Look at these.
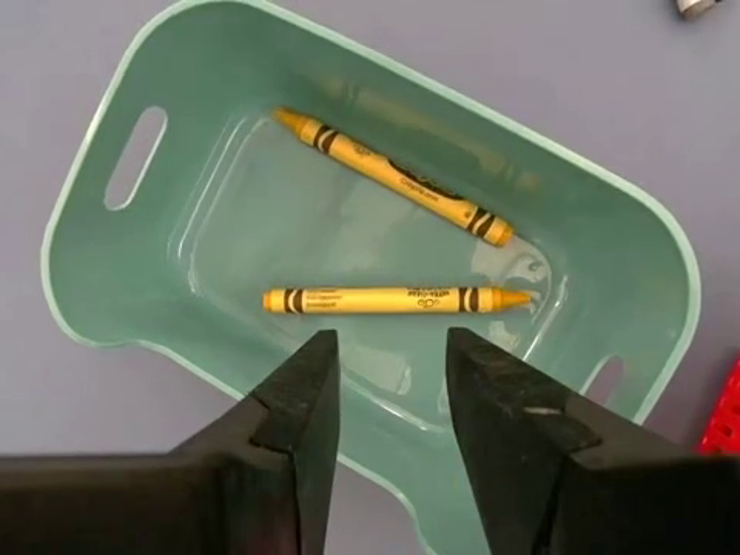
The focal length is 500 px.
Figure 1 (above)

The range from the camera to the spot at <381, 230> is 7 in.
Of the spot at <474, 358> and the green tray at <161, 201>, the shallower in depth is the spot at <474, 358>.
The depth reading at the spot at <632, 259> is 5 in.
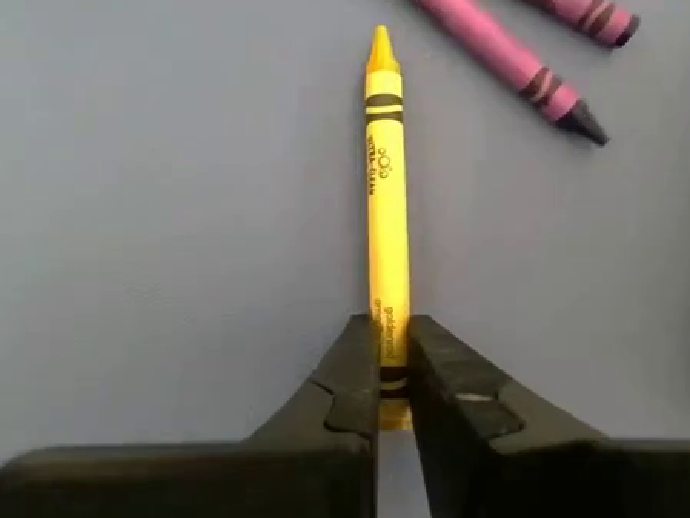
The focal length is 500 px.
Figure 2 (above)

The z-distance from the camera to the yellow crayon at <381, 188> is 4 in.
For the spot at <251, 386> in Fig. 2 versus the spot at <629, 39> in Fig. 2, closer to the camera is the spot at <251, 386> in Fig. 2.
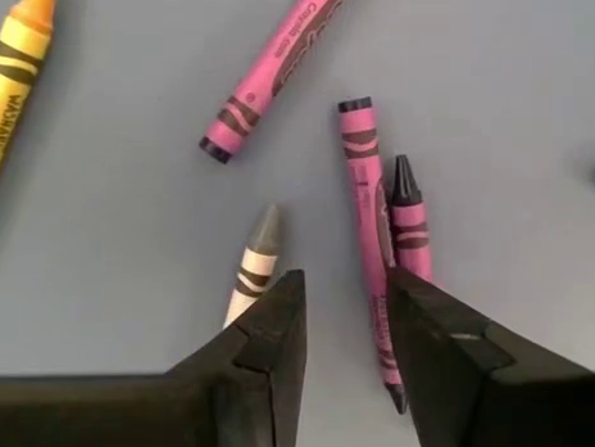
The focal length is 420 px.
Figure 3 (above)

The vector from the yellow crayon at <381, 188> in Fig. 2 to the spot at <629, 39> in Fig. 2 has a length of 3 in.
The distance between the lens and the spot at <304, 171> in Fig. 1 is 7 in.
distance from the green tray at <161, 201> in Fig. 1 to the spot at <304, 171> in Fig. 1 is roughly 2 in
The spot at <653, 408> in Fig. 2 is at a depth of 5 in.
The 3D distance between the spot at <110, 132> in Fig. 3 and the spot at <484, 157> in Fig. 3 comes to 4 in.
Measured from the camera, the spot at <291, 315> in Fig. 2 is 4 in away.
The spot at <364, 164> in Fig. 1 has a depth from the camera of 7 in.
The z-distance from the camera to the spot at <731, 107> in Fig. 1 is 7 in.
